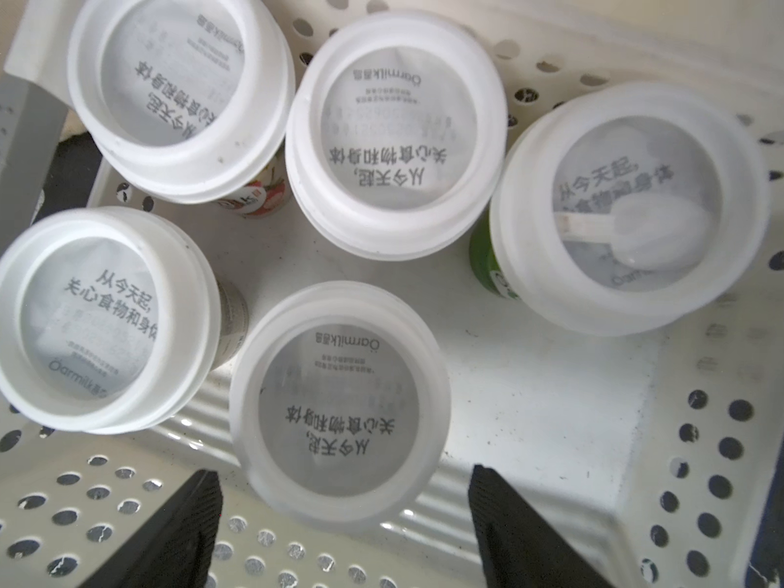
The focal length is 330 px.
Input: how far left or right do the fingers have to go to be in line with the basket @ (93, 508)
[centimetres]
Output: Roughly 10.4 cm left.
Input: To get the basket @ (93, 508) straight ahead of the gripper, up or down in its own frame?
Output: Move the gripper down.
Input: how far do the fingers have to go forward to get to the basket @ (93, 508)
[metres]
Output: Looks like 0.021 m.
